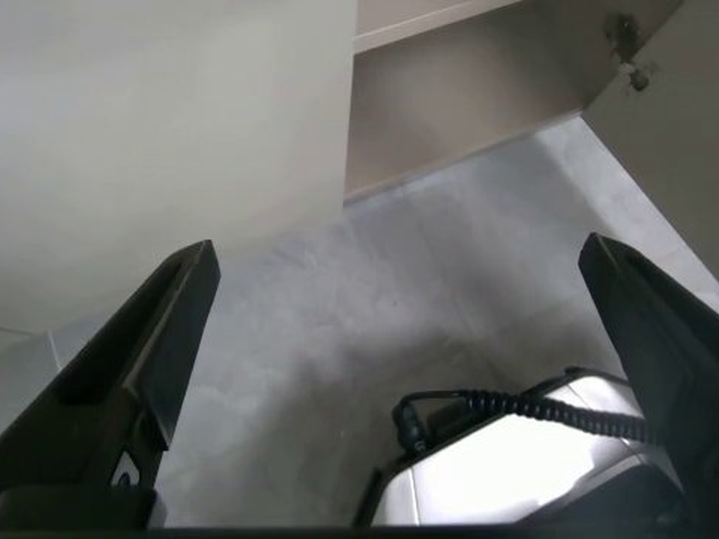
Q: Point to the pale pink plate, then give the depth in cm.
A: The camera can't see the pale pink plate from here.
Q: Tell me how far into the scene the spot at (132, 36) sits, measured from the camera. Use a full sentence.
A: From the viewpoint of this photo, the spot at (132, 36) is 23.8 cm away.
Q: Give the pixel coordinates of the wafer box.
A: This image doesn't seem to have a wafer box in it.
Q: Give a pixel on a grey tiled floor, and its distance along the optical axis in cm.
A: (336, 345), 69.1 cm
